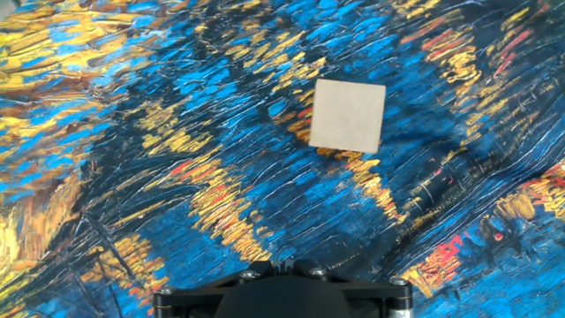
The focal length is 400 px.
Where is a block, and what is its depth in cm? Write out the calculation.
Pixel: (348, 102)
Endpoints: (314, 112), (381, 119)
Size in pixels = √((381 − 314)² + (119 − 112)²) = 67 px
Actual size ≈ 5.8 cm
Distance from the camera = focal length × actual size / size in pixels = 400 × 5.8 / 67 = 34.6 cm
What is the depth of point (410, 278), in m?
0.411
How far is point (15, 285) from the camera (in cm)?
42.3
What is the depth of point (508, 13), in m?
0.386
